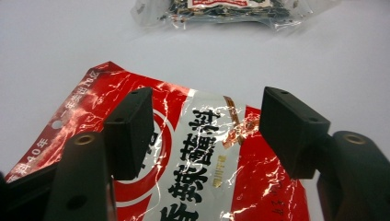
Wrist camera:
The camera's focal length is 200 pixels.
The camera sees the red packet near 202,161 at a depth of 157 millimeters.
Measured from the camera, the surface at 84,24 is 271 millimeters away.
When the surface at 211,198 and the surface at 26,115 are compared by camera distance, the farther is the surface at 26,115.
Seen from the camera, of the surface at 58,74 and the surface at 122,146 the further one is the surface at 58,74.
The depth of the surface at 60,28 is 264 millimeters.
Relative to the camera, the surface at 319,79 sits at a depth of 225 millimeters.
